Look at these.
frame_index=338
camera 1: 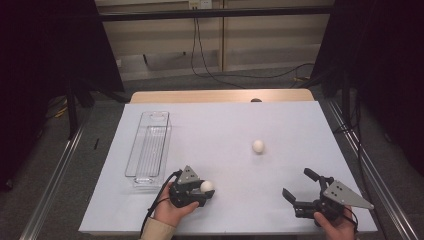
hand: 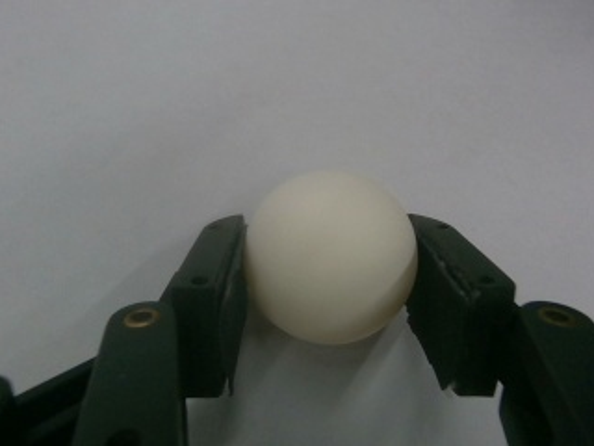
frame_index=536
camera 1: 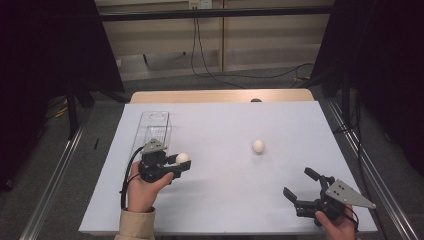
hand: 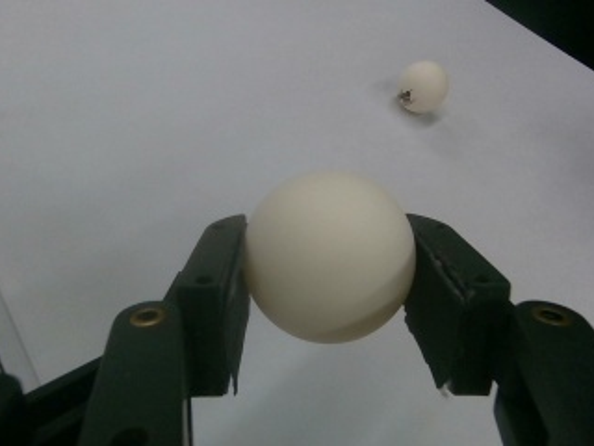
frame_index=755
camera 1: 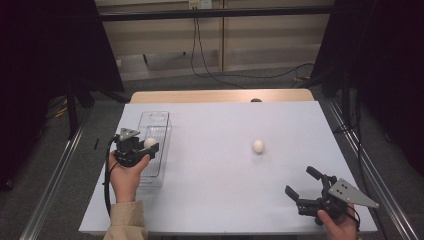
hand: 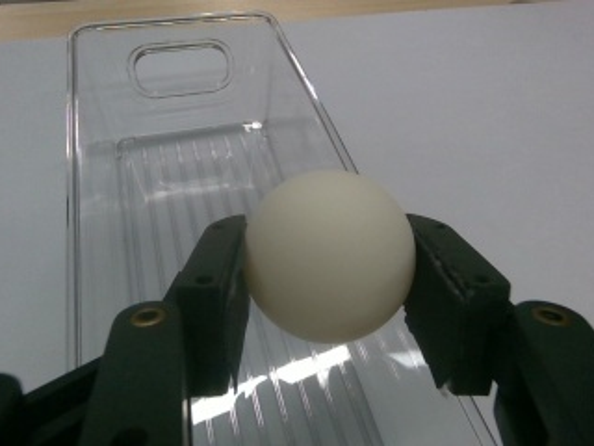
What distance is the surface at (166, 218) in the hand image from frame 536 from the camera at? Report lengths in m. 0.22 m
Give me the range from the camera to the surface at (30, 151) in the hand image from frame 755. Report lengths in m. 0.23 m
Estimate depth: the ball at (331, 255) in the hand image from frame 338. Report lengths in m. 0.08 m
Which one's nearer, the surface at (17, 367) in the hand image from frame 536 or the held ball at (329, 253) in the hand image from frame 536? The held ball at (329, 253) in the hand image from frame 536
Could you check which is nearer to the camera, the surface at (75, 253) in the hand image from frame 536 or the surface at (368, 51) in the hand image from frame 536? The surface at (75, 253) in the hand image from frame 536
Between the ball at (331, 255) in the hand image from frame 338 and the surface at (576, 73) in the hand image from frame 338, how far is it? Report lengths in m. 0.19 m
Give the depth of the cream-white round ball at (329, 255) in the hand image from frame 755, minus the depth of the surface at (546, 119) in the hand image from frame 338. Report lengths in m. -0.10 m
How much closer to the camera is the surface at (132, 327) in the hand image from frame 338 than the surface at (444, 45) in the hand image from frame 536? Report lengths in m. 0.36 m
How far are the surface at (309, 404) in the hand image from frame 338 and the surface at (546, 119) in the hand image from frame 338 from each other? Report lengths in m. 0.15 m
